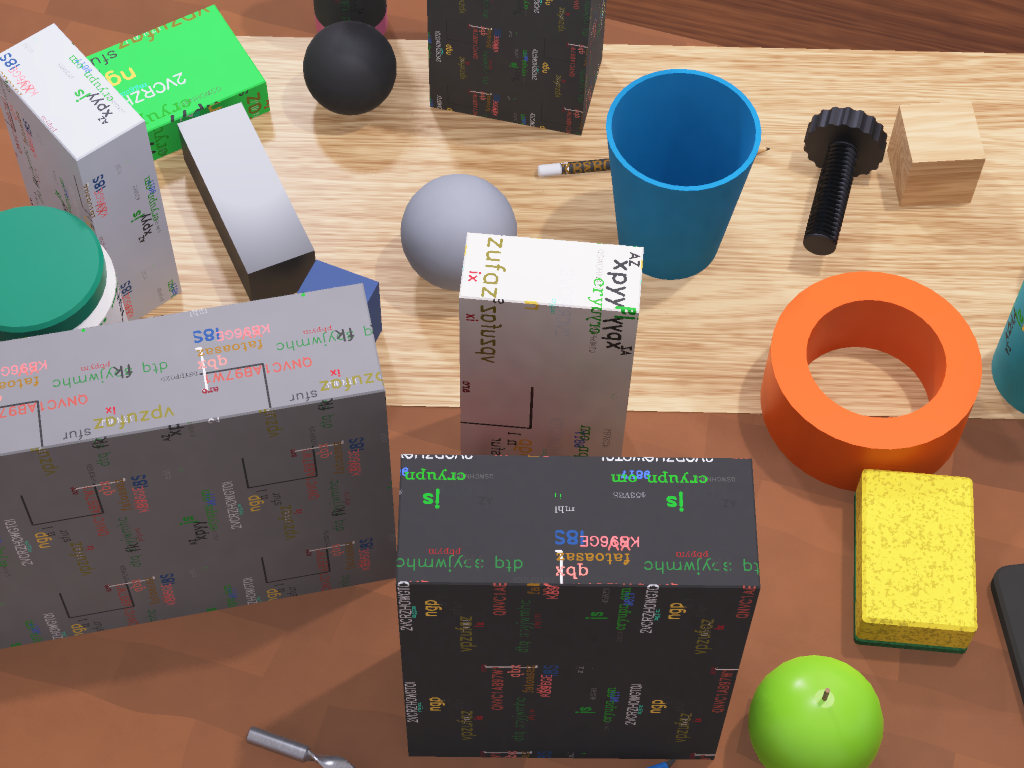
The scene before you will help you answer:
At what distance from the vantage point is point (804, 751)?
983 mm

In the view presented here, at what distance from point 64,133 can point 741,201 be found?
40.8cm

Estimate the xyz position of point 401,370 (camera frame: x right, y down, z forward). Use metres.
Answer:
(-0.063, -0.008, 1.153)

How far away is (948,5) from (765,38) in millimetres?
208

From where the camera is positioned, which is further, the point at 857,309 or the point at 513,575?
the point at 857,309

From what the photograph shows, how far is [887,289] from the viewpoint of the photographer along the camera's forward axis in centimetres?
113.0

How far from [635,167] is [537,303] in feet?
0.766

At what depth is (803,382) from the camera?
1.097m

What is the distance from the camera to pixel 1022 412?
3.731ft

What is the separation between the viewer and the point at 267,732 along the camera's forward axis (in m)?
1.030

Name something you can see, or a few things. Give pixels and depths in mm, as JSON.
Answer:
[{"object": "box", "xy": [573, 603], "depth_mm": 879}]

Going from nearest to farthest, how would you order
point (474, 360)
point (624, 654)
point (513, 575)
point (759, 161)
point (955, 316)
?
1. point (513, 575)
2. point (624, 654)
3. point (474, 360)
4. point (955, 316)
5. point (759, 161)

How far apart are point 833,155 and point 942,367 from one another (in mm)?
158

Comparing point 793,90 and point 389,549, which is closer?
point 389,549

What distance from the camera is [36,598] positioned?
102.1 centimetres

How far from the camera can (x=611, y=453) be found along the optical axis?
1.090 m

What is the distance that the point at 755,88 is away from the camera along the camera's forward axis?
1266mm

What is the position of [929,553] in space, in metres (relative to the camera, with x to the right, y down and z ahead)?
(0.218, 0.089, 1.064)
